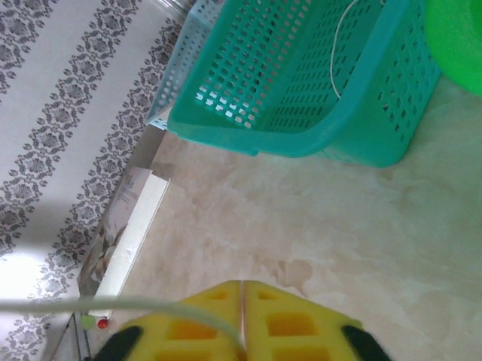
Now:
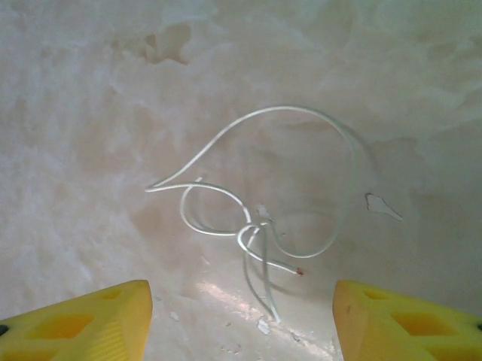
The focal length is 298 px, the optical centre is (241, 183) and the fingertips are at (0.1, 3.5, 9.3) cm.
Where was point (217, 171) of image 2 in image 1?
out of view
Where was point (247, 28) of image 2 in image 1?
[357, 287]
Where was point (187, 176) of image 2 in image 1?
out of view
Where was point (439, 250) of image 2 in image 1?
out of view
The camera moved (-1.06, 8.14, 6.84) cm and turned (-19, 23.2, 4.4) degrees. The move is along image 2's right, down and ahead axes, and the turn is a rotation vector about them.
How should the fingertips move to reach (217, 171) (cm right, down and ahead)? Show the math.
Match in image 1: out of view, so can't triangulate
Depth ~ 16.3 cm
Right of the camera = (x - centre x) * depth / focal length = (217 - 241) * 16.3 / 298 = -1.3 cm
Down from the camera = (y - centre y) * depth / focal length = (171 - 183) * 16.3 / 298 = -0.7 cm
Offset = (right, down, depth) - fingertips = (-1.3, -0.7, 16.3) - (0.1, 3.5, 9.3) = (-1.4, -4.2, 7.0) cm
Is that point where the fingertips would close? no
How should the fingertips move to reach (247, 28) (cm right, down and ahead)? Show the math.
Match in image 1: (357, 287)
Lens distortion: small
Without the rotation = (357, 287) rotated by (19, -23.2, -4.4) degrees = (231, 176)
Shift in y = 176 - 28 = 148 px
Pixels from centre = 176 - 183 = -7 px
Depth = (focal length * move down - pixels from centre * move ahead) / shift = (298 * 8.14 - (-7) * 6.84) / 148 = (2425.72 - (-47.88)) / 148 = 2473.6 / 148 = 16.7 cm
Right of the camera = (x - centre x) * depth / focal length = (247 - 241) * 16.7 / 298 = 0.3 cm
Down from the camera = (y - centre y) * depth / focal length = (28 - 183) * 16.7 / 298 = -8.7 cm
Offset = (right, down, depth) - fingertips = (0.3, -8.7, 16.7) - (0.1, 3.5, 9.3) = (0.2, -12.2, 7.4) cm
Is that point where the fingertips would close? no
